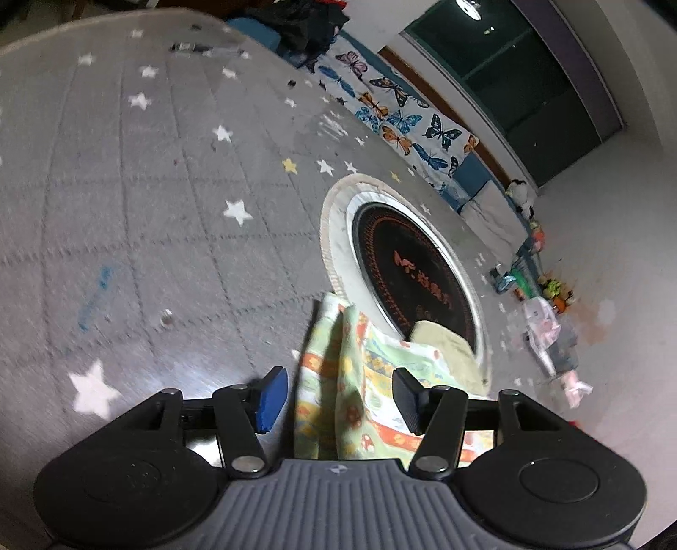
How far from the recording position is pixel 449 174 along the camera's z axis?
186.8 cm

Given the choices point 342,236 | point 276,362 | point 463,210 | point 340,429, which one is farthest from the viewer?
point 463,210

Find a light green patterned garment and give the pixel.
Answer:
(364, 372)

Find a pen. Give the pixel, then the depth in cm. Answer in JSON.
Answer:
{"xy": [207, 50], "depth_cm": 31.4}

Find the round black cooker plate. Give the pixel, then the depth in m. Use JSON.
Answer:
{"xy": [415, 271], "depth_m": 0.375}

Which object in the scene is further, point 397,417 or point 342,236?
point 342,236

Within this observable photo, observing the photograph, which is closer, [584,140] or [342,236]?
[342,236]

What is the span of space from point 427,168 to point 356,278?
1818 millimetres

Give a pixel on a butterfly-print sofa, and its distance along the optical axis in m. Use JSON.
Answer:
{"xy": [402, 119], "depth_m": 1.660}

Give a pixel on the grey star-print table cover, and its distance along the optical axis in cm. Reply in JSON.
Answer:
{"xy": [169, 212], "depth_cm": 17.7}

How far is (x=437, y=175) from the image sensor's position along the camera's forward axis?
1.854 m

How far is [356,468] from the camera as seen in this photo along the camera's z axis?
0.060 metres

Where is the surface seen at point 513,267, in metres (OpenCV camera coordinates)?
(1.376, -0.249, 2.228)

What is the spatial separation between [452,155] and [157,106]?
1970 mm

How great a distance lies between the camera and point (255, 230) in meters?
0.222

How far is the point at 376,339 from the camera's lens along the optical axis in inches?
8.77

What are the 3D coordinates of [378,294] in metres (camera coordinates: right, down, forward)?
(0.036, -0.004, 0.297)

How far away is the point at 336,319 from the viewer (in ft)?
0.715

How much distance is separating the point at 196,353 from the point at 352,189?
0.280m

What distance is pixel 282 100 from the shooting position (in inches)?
14.60

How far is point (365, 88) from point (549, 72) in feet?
6.537

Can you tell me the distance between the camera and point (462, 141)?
1.749 metres
